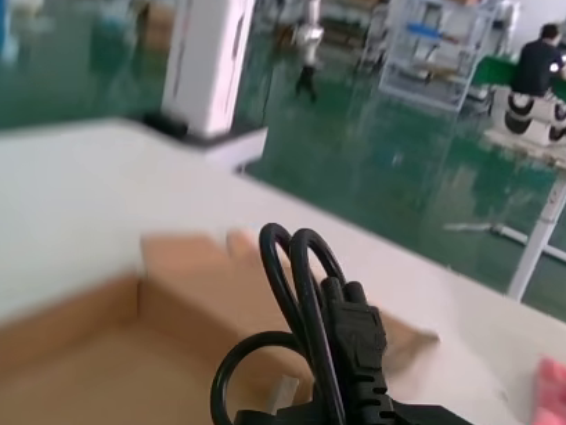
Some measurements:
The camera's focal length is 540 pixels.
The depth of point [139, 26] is 5309mm.
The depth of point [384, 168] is 3619mm.
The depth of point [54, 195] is 758mm.
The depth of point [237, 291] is 589mm.
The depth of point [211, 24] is 2300mm.
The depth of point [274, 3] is 5784mm.
